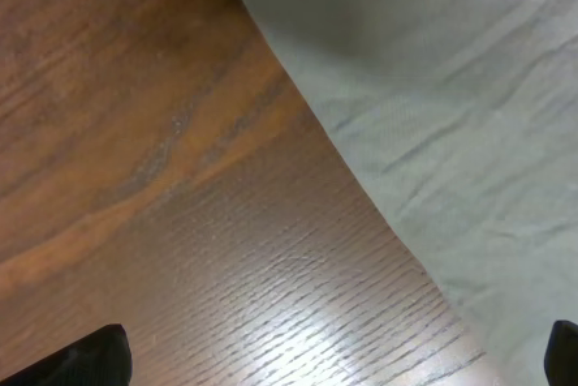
Input: If the hand keeps moving straight where it points, how far until the fingertips are level with the grey cloth @ 530,95?
(A) 123 mm
(B) 198 mm
(C) 319 mm
Output: A
Input: how far left or right do the fingers have to go to be in line with the grey cloth @ 530,95
(A) 88 mm right
(B) 88 mm left
Output: A
